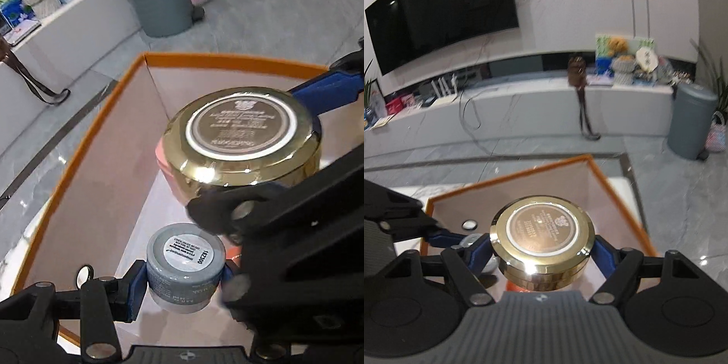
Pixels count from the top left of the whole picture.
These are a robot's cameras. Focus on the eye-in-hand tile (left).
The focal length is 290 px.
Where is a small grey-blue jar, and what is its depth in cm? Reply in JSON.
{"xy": [184, 273], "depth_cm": 12.9}
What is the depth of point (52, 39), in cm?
93.1
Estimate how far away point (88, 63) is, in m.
1.12
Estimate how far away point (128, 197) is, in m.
0.25
